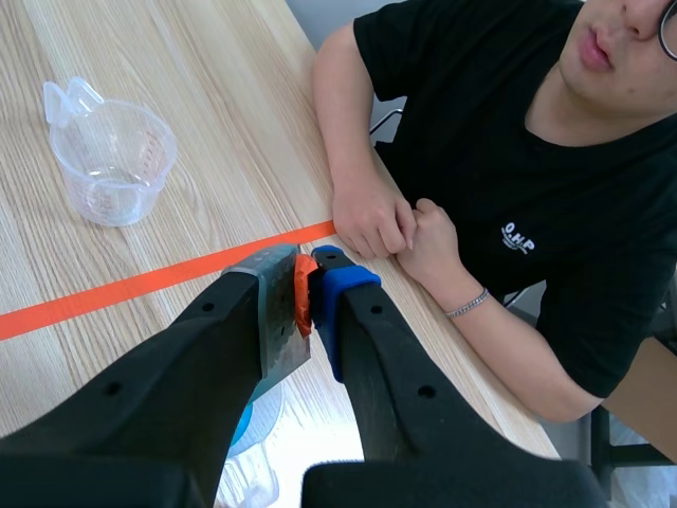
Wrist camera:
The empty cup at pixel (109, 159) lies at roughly 40.4 cm from the camera.
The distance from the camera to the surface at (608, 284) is 51.2 cm.
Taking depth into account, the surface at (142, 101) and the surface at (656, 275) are 64.4 cm apart.
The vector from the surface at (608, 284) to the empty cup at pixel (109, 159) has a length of 58.7 cm.
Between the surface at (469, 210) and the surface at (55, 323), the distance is 51.4 cm.
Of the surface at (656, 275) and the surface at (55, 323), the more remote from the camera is the surface at (656, 275).
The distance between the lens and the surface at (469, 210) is 60.6 cm.
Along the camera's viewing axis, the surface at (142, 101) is 47.4 cm out.
